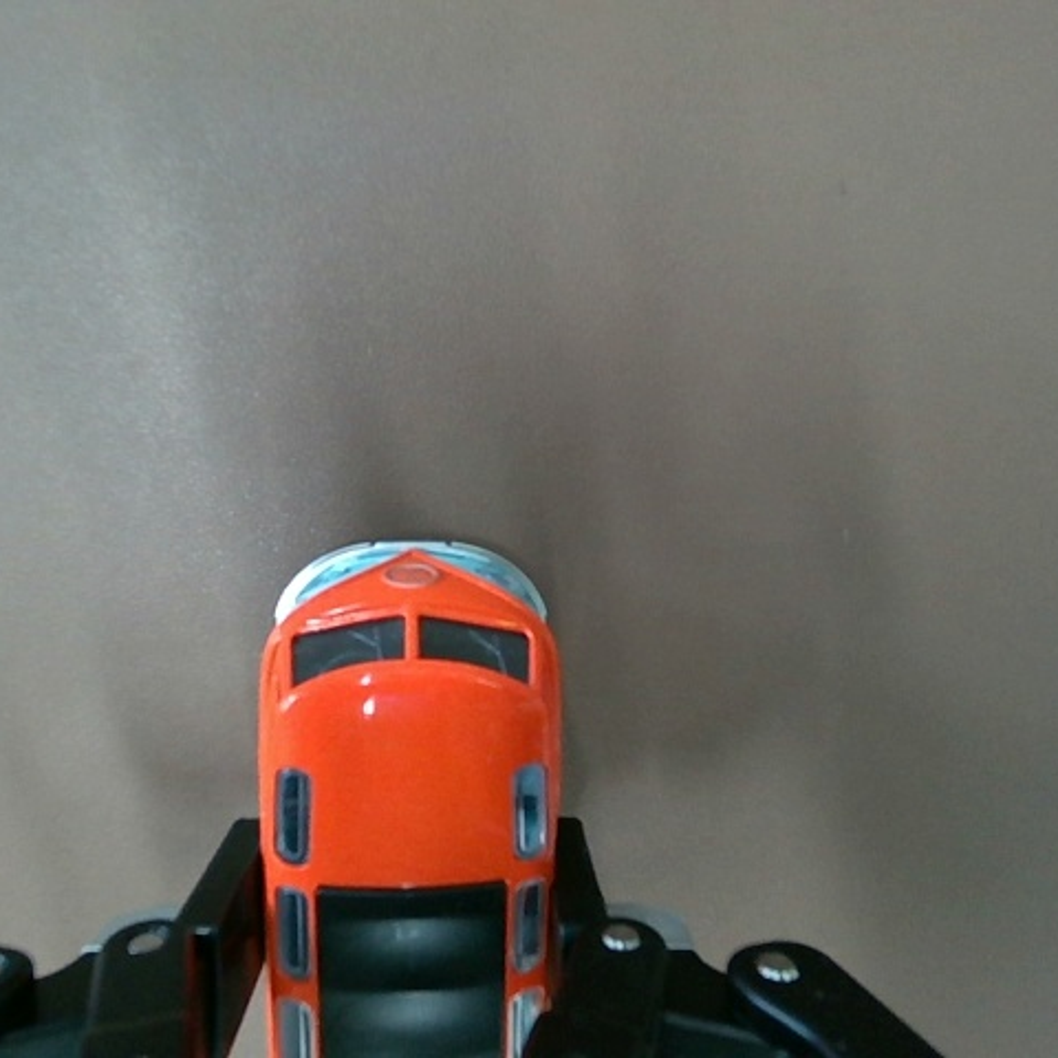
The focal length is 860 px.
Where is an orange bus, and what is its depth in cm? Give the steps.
Location: (411, 666)
Endpoints: (261, 800), (558, 800)
Span in pixels = 558 − 261 = 297 px
Physical span ≈ 4.5 cm
Depth = focal length × physical span / span in pixels = 860 × 4.5 / 297 = 13.0 cm
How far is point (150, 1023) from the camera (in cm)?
9.1
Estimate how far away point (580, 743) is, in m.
0.177
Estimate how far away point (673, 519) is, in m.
0.172
